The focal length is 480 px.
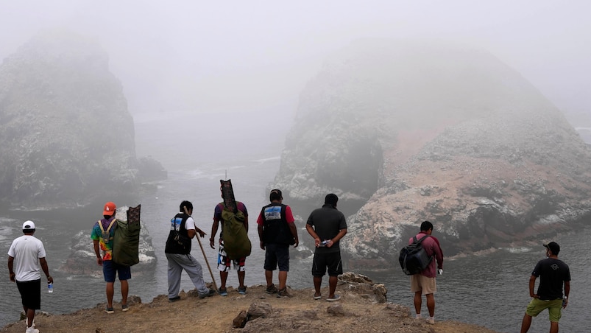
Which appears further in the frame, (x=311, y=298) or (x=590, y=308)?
(x=590, y=308)

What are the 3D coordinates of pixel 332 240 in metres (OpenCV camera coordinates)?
(1.03, 2.07, 13.31)

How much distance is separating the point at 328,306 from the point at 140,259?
43.9 metres

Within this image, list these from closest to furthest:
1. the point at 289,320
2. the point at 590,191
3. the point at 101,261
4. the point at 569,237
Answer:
the point at 289,320
the point at 101,261
the point at 569,237
the point at 590,191

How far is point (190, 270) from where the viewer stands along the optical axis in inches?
576

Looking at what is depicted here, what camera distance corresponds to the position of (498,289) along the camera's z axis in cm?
4069

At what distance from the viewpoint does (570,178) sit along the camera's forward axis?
69277 mm

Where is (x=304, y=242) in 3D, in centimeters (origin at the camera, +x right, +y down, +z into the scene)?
(109, 936, 5907)

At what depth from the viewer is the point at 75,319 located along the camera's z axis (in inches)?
563

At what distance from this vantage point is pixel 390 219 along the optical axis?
184 ft

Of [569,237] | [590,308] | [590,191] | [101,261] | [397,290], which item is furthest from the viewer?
[590,191]

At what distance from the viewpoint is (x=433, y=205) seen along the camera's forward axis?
5822 centimetres

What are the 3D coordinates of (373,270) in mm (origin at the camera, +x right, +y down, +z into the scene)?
(8172, 10844, 50039)

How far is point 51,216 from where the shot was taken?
78.9 metres

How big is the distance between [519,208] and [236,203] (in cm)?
5420

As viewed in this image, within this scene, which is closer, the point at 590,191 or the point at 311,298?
the point at 311,298

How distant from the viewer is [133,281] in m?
48.1

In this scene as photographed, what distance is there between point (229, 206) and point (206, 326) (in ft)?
11.3

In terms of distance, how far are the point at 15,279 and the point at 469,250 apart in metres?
48.5

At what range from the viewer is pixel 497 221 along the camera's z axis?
5738 cm

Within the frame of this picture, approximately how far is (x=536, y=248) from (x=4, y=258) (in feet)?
198

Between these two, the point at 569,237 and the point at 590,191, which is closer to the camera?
the point at 569,237

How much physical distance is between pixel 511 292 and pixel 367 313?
3162cm
